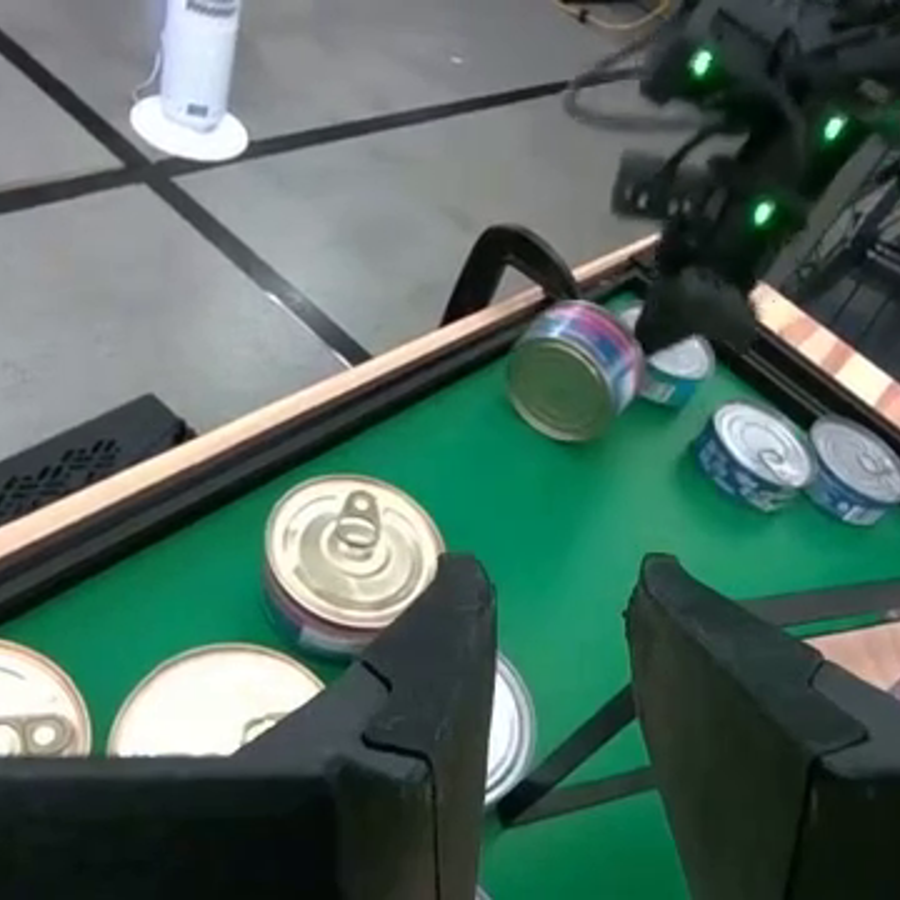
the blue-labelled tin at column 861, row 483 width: 77 millimeters
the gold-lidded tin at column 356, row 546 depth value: 392 millimeters
